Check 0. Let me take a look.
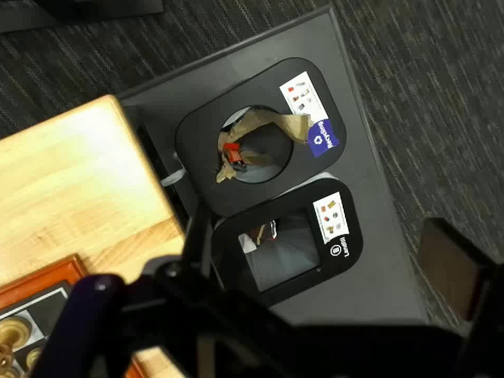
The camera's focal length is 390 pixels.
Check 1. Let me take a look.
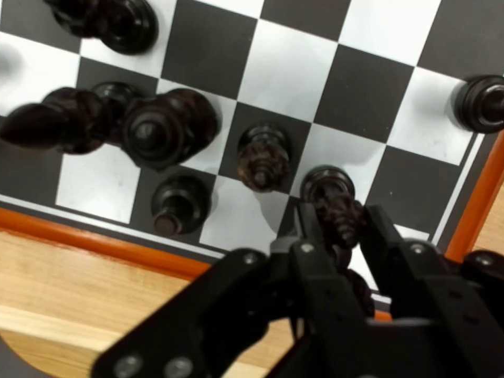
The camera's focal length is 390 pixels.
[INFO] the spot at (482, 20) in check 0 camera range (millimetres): 1659
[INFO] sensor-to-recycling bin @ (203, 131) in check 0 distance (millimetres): 976
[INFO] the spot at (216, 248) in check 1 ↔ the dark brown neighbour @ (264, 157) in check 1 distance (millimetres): 85
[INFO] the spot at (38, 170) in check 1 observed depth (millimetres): 208
